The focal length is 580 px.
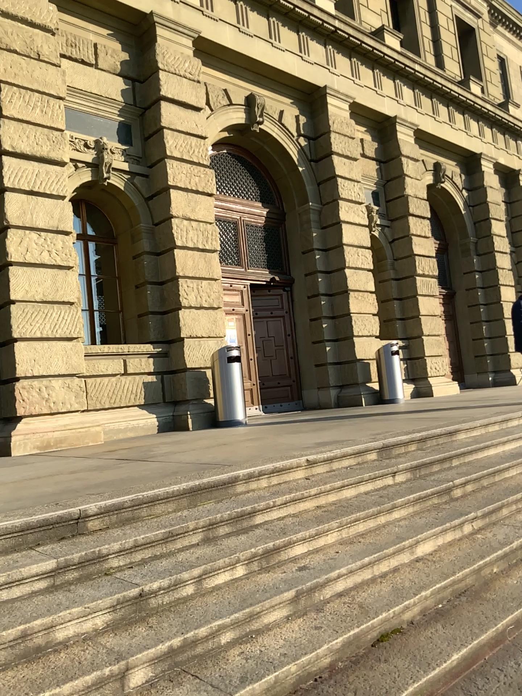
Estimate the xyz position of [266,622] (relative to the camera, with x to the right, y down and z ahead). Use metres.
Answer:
(0.03, 1.28, 2.62)

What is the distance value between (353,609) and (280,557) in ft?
1.57

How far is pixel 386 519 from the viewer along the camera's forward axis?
3.78m

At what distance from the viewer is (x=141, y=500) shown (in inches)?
135

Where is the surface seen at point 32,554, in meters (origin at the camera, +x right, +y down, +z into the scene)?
(-1.08, 1.02, 2.74)

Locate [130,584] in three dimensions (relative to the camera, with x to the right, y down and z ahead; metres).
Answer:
(-0.60, 1.13, 2.66)

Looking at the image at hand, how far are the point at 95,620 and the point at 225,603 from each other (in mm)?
592

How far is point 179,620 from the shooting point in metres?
2.52

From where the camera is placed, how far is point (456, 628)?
2758 mm

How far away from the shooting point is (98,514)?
3.17 m

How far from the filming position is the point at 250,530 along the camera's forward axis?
3354 millimetres

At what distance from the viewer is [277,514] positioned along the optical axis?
359 cm

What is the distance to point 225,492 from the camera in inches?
147

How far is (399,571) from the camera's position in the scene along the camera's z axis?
322 centimetres
